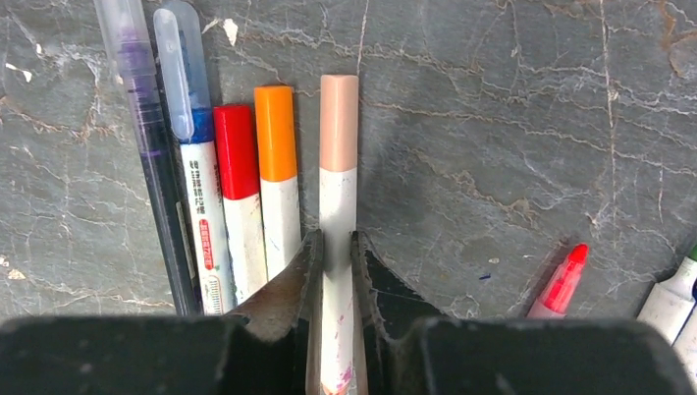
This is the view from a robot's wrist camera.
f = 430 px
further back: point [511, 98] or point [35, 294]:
point [35, 294]
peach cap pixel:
[339, 122]
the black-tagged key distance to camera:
black-tagged key not found
